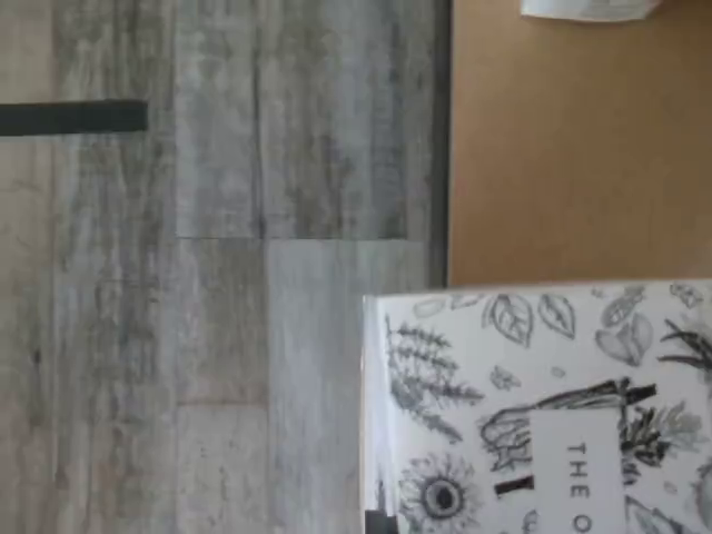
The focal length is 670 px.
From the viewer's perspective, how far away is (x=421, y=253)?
0.395 meters

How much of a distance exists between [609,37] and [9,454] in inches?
15.54

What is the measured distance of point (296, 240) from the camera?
39.4cm

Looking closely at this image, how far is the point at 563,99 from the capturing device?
12.56 inches

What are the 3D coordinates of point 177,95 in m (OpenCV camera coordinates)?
(-0.110, -0.107, 0.394)

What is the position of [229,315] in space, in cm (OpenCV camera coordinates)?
(-8.0, 2.1, 39.4)

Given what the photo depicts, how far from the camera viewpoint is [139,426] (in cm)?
39.4

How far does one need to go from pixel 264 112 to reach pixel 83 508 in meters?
0.253

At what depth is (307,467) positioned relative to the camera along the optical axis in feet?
1.294

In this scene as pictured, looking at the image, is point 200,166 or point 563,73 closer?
point 563,73

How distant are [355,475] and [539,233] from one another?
7.07 inches

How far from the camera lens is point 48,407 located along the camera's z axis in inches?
15.50

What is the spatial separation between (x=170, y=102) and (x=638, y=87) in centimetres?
25.4

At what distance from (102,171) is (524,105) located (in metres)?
0.241

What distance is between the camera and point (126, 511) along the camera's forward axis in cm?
39.3

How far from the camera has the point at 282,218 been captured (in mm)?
394

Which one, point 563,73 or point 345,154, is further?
point 345,154

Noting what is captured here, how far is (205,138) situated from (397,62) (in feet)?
0.398

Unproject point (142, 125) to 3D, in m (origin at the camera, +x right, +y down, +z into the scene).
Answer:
(-0.130, -0.090, 0.394)

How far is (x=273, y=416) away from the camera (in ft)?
1.293

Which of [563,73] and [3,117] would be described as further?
[3,117]
